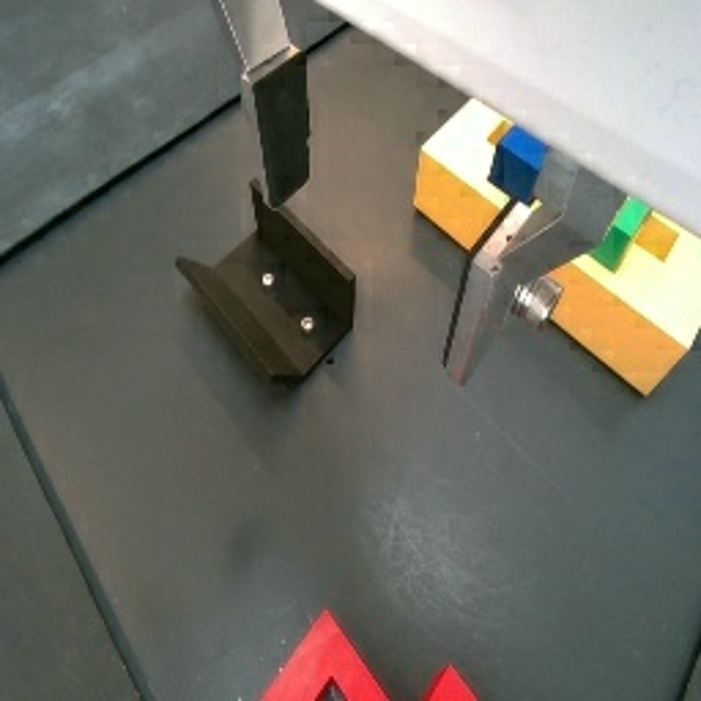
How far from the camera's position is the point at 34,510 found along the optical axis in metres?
0.285

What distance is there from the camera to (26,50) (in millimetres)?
388

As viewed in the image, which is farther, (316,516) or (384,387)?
(384,387)

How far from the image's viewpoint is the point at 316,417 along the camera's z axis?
1.065 ft

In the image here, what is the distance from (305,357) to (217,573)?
132mm

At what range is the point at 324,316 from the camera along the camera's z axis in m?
0.356

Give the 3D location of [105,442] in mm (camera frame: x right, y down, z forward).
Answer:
(-177, 52, 317)

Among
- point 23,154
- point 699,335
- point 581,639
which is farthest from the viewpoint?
point 23,154

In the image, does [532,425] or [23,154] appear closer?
[532,425]

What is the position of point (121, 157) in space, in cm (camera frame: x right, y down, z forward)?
(-22.3, -14.6, 42.8)

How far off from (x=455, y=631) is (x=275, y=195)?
223 millimetres

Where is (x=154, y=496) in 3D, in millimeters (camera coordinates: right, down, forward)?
(-132, 78, 299)

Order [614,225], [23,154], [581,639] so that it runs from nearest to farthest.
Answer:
[581,639], [614,225], [23,154]

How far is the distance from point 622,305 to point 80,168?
0.481 meters

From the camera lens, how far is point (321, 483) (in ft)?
0.995

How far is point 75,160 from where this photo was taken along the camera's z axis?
1.343 feet

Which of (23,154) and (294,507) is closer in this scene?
(294,507)

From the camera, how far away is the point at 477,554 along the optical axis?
282 millimetres

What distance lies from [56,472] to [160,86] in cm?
30.8

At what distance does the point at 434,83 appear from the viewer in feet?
1.668

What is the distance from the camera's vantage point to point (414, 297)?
37.3 centimetres

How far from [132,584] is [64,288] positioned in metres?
0.218

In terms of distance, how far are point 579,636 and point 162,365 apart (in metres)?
0.327
